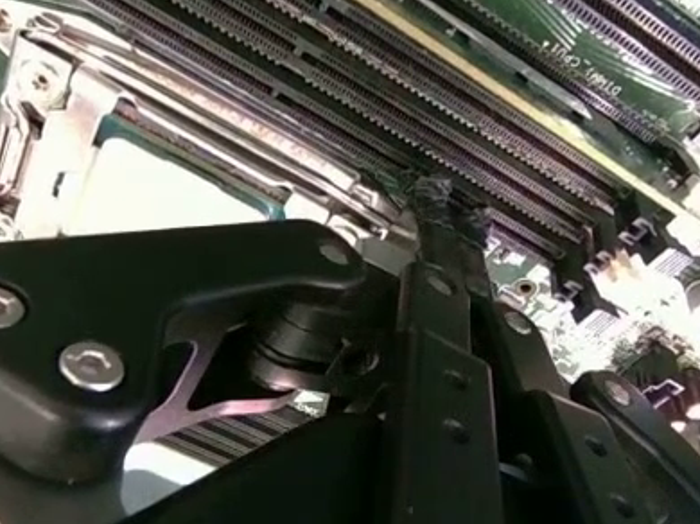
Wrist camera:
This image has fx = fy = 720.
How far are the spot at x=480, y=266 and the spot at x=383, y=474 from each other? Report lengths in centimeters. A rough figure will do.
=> 7 centimeters.
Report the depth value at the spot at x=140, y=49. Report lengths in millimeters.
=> 142 millimeters.
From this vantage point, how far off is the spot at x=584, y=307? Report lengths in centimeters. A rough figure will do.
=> 15 centimeters.
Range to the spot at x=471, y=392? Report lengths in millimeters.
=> 89 millimeters.
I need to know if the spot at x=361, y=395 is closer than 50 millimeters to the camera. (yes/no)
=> No.
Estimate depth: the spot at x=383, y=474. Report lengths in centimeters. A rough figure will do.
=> 7 centimeters.
